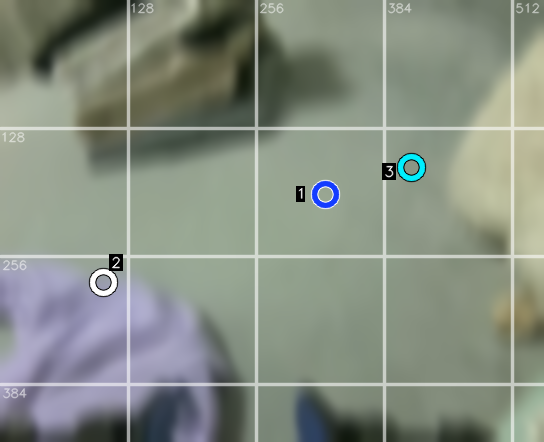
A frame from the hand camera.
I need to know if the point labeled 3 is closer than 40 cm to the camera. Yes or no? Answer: yes
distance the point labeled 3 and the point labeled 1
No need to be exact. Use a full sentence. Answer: Measured in 3D, the distance from the point labeled 3 to the point labeled 1 is 6 cm.
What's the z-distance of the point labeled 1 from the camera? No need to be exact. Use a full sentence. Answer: The point labeled 1 lies at roughly 27 cm from the camera.
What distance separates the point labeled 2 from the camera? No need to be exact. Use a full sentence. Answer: From where the picture was taken, the point labeled 2 is about 25 cm away.
